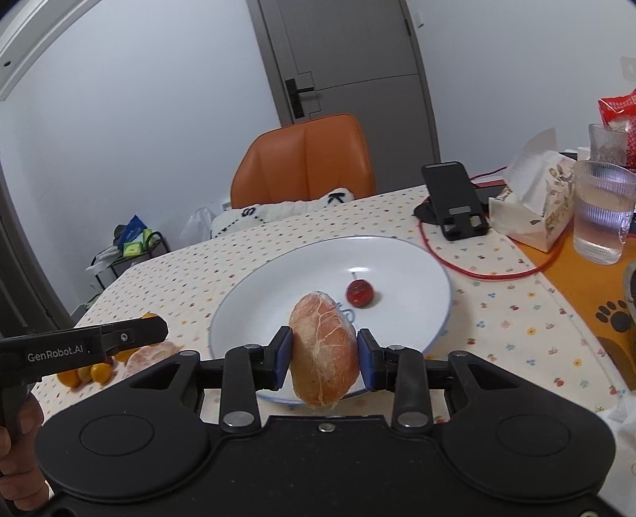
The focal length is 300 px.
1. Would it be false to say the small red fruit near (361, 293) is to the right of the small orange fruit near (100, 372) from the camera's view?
no
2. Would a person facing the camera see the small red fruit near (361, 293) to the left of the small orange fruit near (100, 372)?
yes
